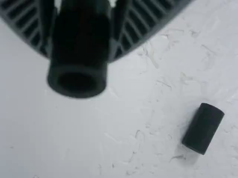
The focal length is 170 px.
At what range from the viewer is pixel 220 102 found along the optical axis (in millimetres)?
228

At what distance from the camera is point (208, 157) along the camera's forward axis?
231 mm

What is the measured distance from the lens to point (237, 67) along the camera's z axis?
22.4cm

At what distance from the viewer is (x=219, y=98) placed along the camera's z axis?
228 millimetres

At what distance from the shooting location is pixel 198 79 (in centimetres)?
23.2
